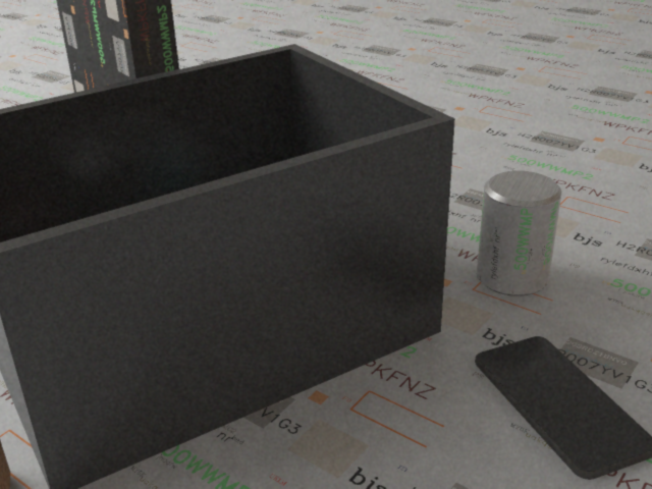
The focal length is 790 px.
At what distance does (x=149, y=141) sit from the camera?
78.8 centimetres

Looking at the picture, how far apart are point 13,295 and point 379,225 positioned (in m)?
0.297

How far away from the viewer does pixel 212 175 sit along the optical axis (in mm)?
847

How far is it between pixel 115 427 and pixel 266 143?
37.7cm

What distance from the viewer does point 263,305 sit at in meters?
0.632

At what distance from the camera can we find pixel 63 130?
735 mm

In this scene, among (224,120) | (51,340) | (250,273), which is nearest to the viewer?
(51,340)

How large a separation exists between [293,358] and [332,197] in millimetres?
149

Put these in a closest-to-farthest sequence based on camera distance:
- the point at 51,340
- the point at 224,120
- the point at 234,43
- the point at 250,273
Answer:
the point at 51,340
the point at 250,273
the point at 224,120
the point at 234,43

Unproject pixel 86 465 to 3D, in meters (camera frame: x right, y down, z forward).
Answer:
(-0.185, 0.170, 0.604)

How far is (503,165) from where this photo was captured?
1081mm

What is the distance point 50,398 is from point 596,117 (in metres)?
0.939

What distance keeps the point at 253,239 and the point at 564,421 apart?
0.968 ft

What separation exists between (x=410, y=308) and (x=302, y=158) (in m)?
0.204

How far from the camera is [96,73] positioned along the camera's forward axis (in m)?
0.899

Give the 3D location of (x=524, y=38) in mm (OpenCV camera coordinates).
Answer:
(385, -401, 1560)

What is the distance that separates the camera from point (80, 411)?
57.9 cm

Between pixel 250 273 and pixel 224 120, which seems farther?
pixel 224 120

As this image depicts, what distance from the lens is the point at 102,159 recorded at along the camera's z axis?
76.9 cm

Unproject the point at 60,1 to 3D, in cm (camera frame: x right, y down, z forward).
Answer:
(-30.9, -28.3, 90.9)

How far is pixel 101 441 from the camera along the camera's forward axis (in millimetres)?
602
